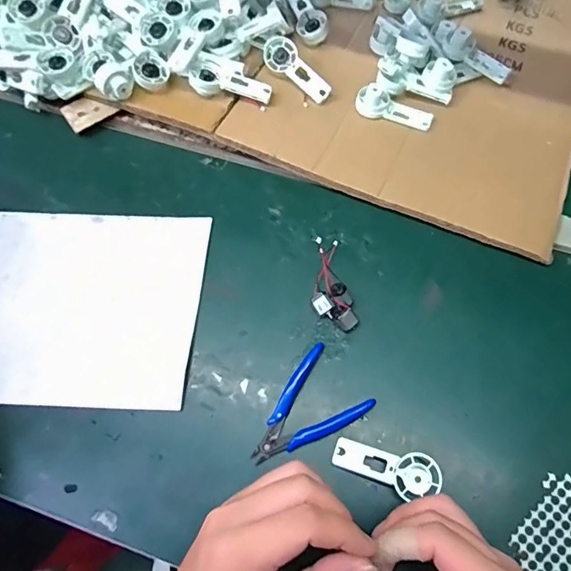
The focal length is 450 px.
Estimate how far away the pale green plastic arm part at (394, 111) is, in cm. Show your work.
Edge pixels: (357, 93), (427, 131)
Real span ≈ 9.5 cm
Span in the image = √((427 - 357)² + (131 - 93)²) = 80 px
Distance from the camera = focal length × real span / span in the image = 450 × 9.5 / 80 = 53.4 cm
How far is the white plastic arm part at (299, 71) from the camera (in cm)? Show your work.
Edge pixels: (267, 39), (321, 103)
Real span ≈ 10.2 cm
Span in the image = √((321 - 267)² + (103 - 39)²) = 84 px
Distance from the camera = focal length × real span / span in the image = 450 × 10.2 / 84 = 54.6 cm
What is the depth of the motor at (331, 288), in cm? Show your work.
Edge pixels: (318, 237), (341, 330)
Real span ≈ 10.0 cm
Span in the image = √((341 - 318)² + (330 - 237)²) = 96 px
Distance from the camera = focal length × real span / span in the image = 450 × 10.0 / 96 = 46.9 cm
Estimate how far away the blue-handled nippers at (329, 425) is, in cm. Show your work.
Edge pixels: (323, 343), (256, 463)
Real span ≈ 13.0 cm
Span in the image = √((323 - 256)² + (463 - 343)²) = 137 px
Distance from the camera = focal length × real span / span in the image = 450 × 13.0 / 137 = 42.7 cm
